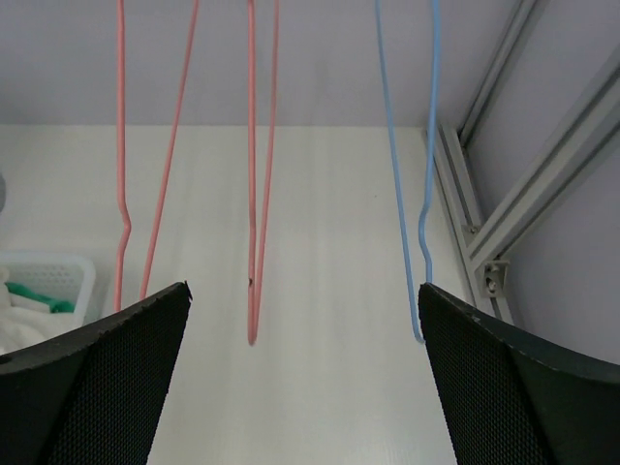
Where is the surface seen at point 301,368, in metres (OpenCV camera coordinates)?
(-0.011, 0.181, 0.515)

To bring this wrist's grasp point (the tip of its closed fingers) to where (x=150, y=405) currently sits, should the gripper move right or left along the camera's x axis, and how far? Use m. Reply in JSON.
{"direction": "left", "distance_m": 0.045}

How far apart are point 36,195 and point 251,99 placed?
1.371 ft

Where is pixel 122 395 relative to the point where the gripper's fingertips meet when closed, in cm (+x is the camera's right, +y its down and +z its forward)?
(-4.5, 2.1, -5.1)

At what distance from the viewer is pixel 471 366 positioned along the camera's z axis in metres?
0.103

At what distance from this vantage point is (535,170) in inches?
15.62

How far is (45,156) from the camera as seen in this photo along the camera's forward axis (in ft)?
2.329

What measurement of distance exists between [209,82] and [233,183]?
183 millimetres

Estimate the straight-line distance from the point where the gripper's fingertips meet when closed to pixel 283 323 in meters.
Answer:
0.415

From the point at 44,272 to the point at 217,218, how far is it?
0.256 meters

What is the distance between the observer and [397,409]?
0.489 meters

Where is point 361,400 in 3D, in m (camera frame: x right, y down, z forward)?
(0.068, 0.216, 0.495)

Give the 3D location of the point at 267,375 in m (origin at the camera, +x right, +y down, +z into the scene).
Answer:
(-0.057, 0.188, 0.509)

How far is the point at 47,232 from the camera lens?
0.625 meters

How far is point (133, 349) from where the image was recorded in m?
0.103

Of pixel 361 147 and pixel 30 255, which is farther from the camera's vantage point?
pixel 361 147

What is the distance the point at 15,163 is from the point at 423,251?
75.5 centimetres

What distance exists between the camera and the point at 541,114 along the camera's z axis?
534mm

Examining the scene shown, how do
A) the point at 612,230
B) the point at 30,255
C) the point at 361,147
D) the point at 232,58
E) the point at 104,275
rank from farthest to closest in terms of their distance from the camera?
1. the point at 361,147
2. the point at 232,58
3. the point at 104,275
4. the point at 30,255
5. the point at 612,230

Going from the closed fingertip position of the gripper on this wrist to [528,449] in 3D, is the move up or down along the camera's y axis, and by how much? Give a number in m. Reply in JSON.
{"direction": "down", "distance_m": 0.023}

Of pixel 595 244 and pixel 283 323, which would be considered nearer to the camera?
pixel 595 244

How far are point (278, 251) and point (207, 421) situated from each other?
0.857 ft

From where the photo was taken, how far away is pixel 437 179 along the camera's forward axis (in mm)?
686

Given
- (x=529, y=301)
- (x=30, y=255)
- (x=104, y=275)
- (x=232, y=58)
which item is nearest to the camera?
(x=30, y=255)

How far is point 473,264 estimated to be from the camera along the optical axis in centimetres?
54.9
